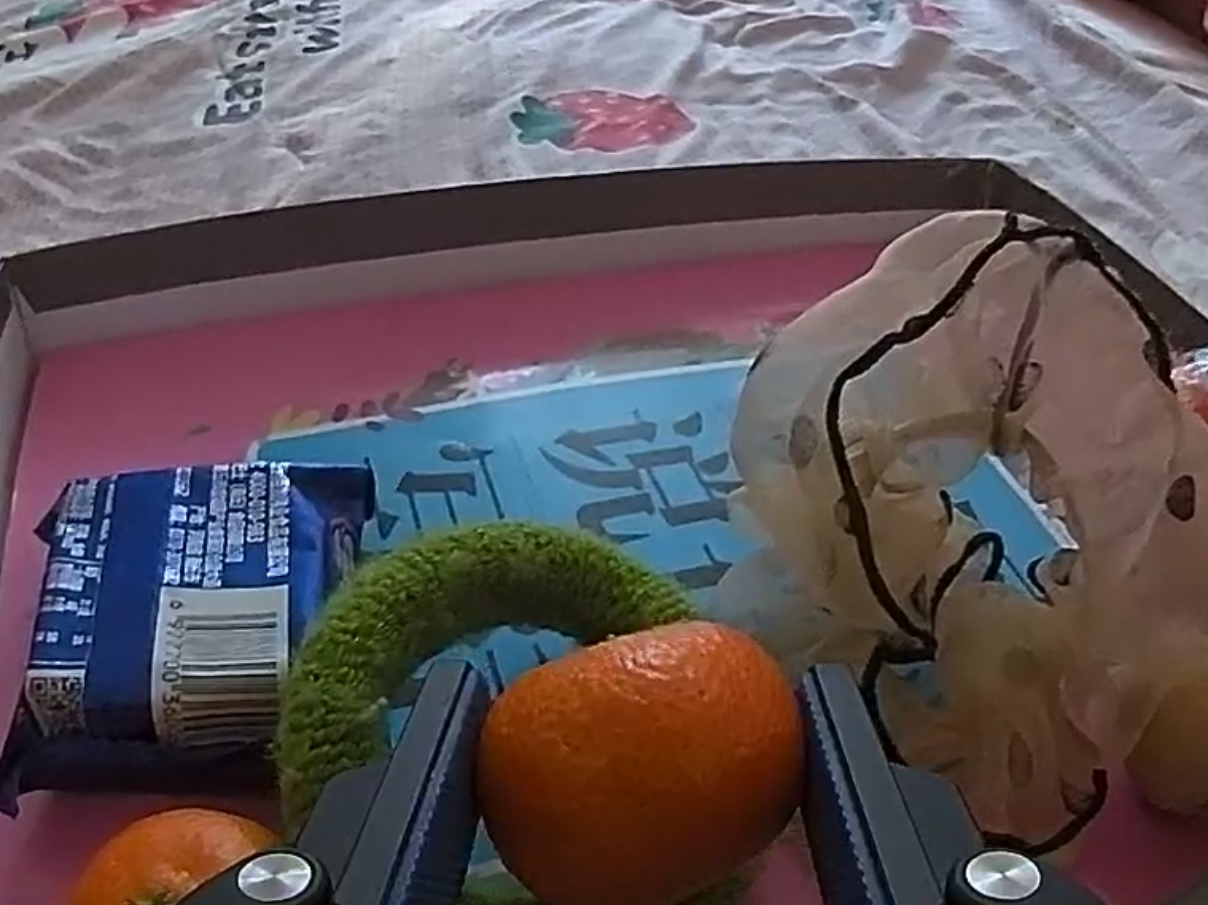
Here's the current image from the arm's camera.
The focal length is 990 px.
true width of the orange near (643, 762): 0.04 m
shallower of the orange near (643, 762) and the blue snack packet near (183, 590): The orange
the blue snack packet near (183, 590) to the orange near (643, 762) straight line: 0.09 m
